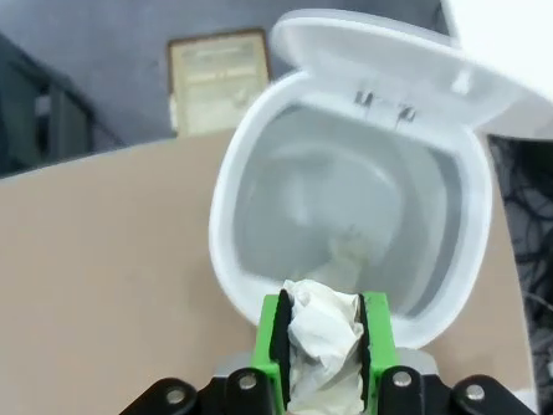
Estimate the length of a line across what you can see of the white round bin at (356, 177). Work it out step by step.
True size ≈ 13.3 cm
Opposite edges: (234, 135), (487, 231)
Apparent size = √((487 - 234)² + (231 - 135)²) = 271 px
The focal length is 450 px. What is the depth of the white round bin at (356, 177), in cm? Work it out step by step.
Depth = focal length × true size / apparent size = 450 × 13.3 / 271 = 22.1 cm
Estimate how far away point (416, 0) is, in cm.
139.1
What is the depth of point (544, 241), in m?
1.326
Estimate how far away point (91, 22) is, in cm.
118.6
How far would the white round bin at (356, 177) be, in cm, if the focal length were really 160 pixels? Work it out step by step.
Depth = focal length × true size / apparent size = 160 × 13.3 / 271 = 7.9 cm
